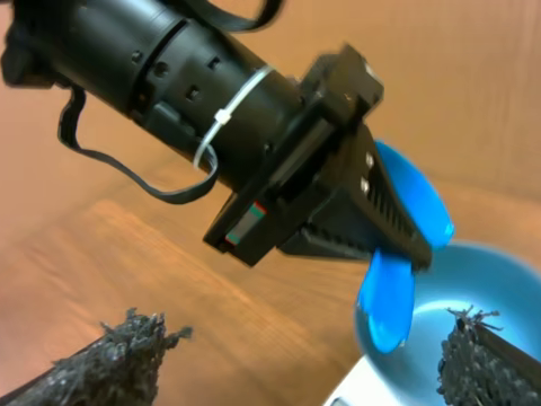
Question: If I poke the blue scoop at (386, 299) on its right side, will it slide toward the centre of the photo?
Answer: yes

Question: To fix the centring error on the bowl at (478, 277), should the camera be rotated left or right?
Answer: right

